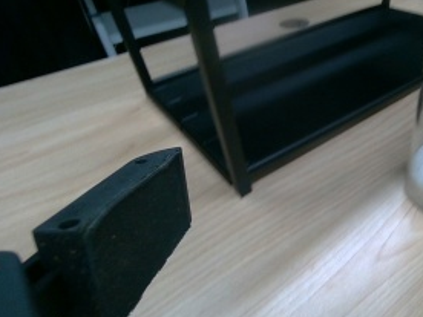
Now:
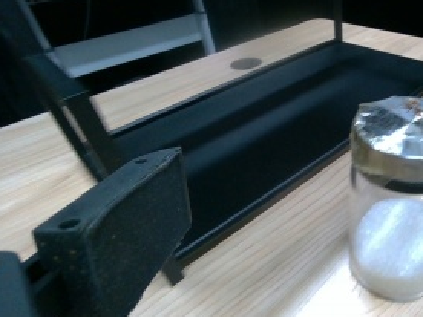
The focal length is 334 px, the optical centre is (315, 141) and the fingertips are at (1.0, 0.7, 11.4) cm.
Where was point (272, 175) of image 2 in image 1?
[326, 115]
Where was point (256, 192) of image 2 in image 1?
[313, 127]
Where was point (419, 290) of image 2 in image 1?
out of view
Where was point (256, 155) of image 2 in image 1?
[309, 98]
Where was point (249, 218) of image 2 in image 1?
[308, 147]
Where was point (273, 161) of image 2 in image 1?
[327, 104]
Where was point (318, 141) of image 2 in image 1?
[369, 89]
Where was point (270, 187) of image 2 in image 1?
[326, 124]
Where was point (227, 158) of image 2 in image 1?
[281, 100]
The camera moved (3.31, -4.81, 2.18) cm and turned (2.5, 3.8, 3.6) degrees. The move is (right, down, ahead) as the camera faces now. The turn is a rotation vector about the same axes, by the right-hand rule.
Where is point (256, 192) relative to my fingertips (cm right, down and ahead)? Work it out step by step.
Same point in image 1: (313, 127)
Lens distortion: small
Corrected for the turn = (313, 127) rotated by (-2.5, -3.8, -3.6) degrees = (290, 142)
Parallax in y = 142 - 192 = -50 px
Pixels from centre = 142 - 141 = 1 px
Depth = (focal length * move down - pixels from centre * move ahead) / parallax = (334 * (-4.81) - 1 * 2.18) / (-50) = (-1606.54 - 2.18) / (-50) = -1608.72 / (-50) = 32.2 cm
Right of the camera = (x - centre x) * depth / focal length = (256 - 315) * 32.2 / 334 = -5.7 cm
Down from the camera = (y - centre y) * depth / focal length = (192 - 141) * 32.2 / 334 = 4.9 cm
Offset = (right, down, depth) - fingertips = (-5.7, 4.9, 32.2) - (1.0, 0.7, 11.4) = (-6.7, 4.2, 20.8) cm
Would the fingertips close on that exact spot? no
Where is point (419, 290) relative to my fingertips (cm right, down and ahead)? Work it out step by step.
Same point in image 1: out of view, so can't triangulate
Estimated depth ~ 23.1 cm
Right of the camera = (x - centre x) * depth / focal length = (419 - 315) * 23.1 / 334 = 7.2 cm
Down from the camera = (y - centre y) * depth / focal length = (290 - 141) * 23.1 / 334 = 10.3 cm
Offset = (right, down, depth) - fingertips = (7.2, 10.3, 23.1) - (1.0, 0.7, 11.4) = (6.2, 9.6, 11.7) cm
Would the fingertips close on that exact spot? no
